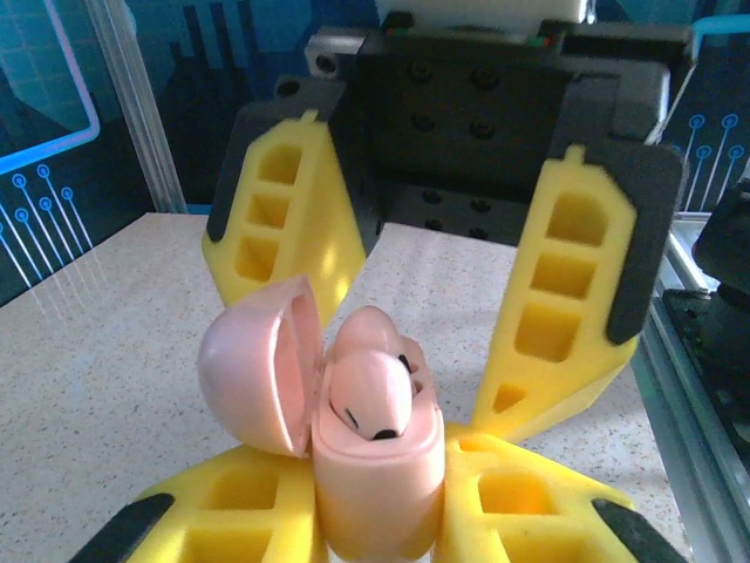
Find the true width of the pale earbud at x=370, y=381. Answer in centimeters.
roughly 1.2 cm
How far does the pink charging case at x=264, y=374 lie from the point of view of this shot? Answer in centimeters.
roughly 6.1 cm
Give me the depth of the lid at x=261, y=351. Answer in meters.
roughly 0.062 m
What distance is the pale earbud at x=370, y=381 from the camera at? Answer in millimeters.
roughly 67 mm
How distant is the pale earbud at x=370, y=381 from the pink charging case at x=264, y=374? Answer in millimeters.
roughly 16 mm
